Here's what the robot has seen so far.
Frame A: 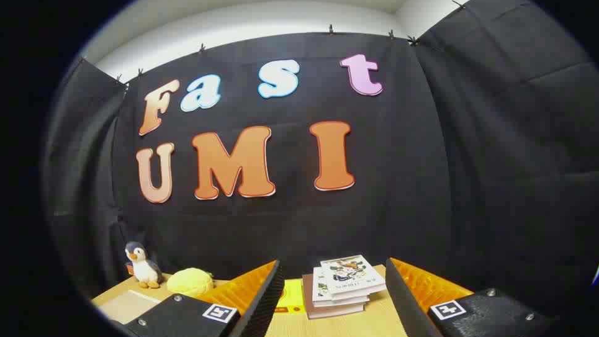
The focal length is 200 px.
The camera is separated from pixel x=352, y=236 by 75.0cm.
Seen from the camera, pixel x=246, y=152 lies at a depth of 80.7cm.
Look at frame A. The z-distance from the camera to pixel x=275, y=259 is 75.1cm.
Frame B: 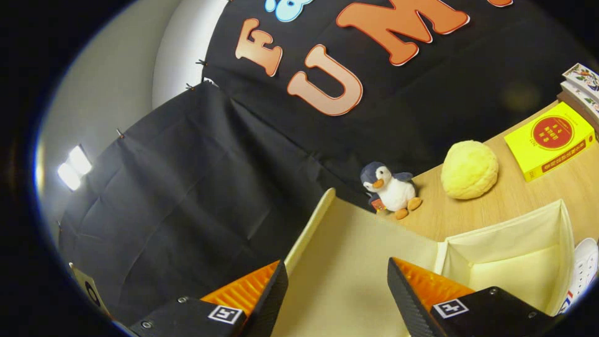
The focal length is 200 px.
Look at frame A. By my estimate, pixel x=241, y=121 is 83.0cm from the camera.
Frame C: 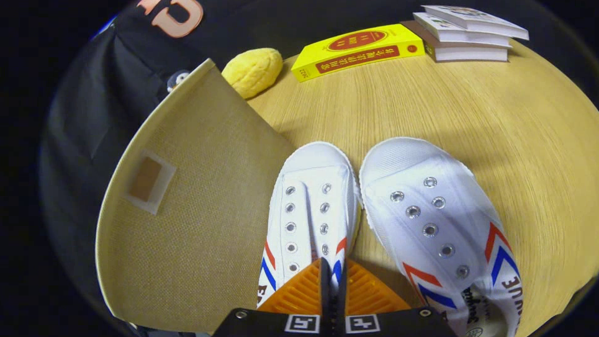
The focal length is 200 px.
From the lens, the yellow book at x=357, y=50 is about 30.1cm away.
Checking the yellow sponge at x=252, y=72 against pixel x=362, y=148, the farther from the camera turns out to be the yellow sponge at x=252, y=72.
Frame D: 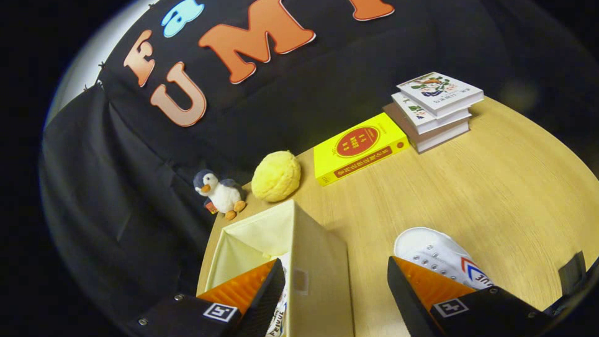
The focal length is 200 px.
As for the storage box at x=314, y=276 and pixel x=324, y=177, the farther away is pixel x=324, y=177.
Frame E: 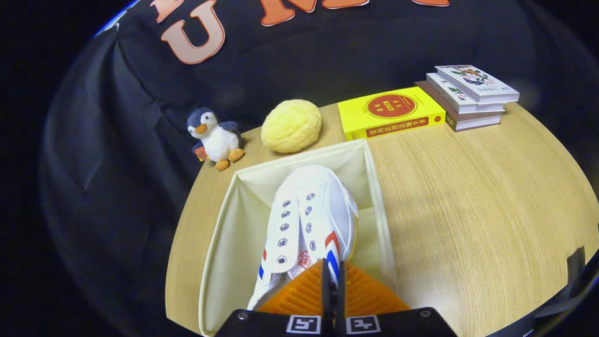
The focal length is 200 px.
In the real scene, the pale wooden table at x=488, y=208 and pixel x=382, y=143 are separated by 28.3cm, point to point.
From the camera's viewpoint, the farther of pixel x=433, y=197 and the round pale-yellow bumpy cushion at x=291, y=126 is the round pale-yellow bumpy cushion at x=291, y=126.
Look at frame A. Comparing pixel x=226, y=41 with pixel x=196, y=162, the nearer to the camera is pixel x=196, y=162.
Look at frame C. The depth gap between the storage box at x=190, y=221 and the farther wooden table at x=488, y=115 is 2.3cm.
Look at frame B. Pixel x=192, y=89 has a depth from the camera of 102.3cm.
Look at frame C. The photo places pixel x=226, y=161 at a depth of 17.1cm.
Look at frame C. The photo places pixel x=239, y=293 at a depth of 14.1cm.
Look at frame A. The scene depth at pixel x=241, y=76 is 86.5cm.
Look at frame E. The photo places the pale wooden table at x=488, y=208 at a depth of 22.4cm.
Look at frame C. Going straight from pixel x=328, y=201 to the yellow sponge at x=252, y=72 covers 39.5cm.
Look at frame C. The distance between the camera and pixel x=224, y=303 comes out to 12.4cm.
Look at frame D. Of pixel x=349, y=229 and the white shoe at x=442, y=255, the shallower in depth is the white shoe at x=442, y=255.
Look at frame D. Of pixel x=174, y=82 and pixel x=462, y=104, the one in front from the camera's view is pixel x=462, y=104.
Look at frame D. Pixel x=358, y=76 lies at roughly 63.1cm from the camera.
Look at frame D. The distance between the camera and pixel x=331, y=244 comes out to 30.7cm.
